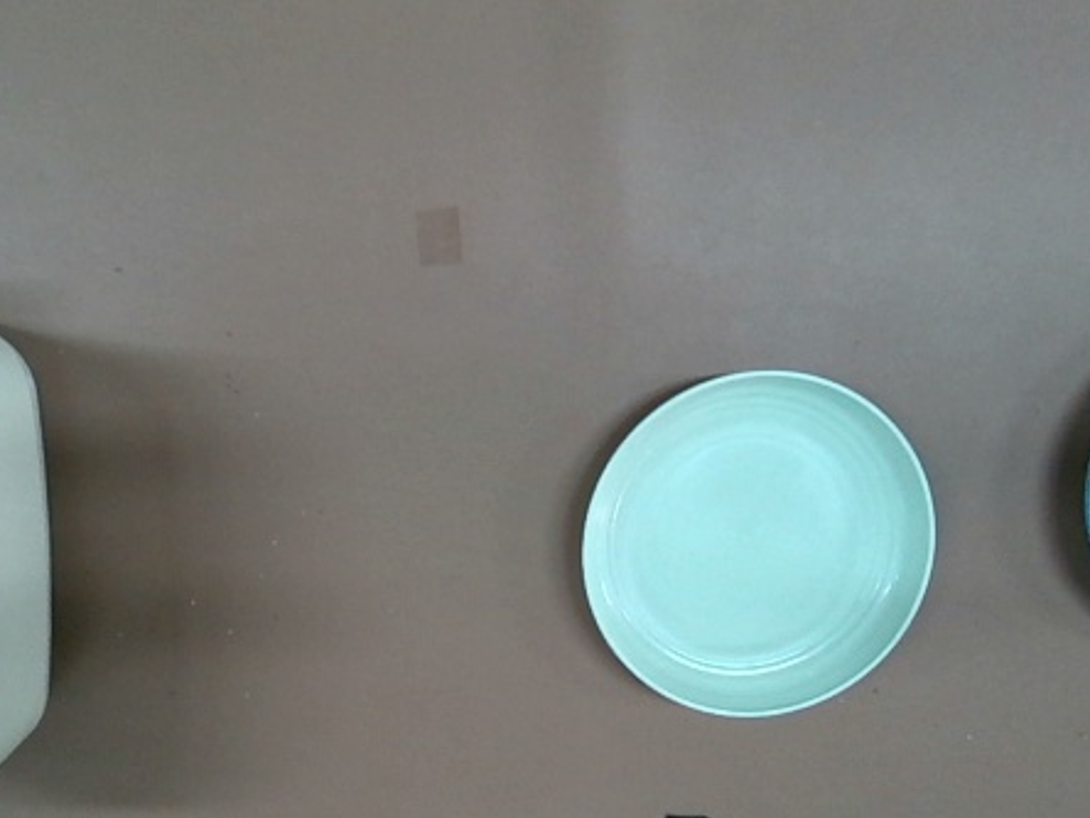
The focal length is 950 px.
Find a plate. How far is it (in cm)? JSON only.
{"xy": [759, 544], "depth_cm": 54.3}
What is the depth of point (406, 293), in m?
0.525
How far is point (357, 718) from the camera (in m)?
0.566
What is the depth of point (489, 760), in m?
0.572
